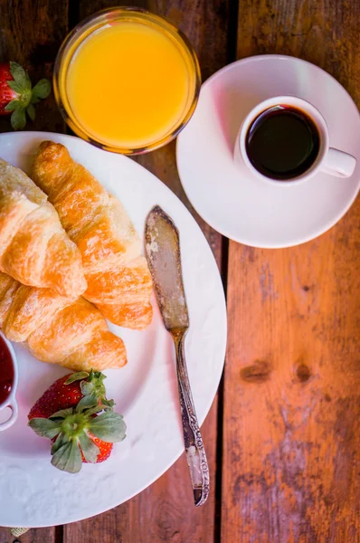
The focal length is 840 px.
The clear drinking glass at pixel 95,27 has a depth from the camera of 477 millimetres.
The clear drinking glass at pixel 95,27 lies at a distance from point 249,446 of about 277 millimetres.
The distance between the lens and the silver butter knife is 511 millimetres.
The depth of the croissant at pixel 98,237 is 480 millimetres.
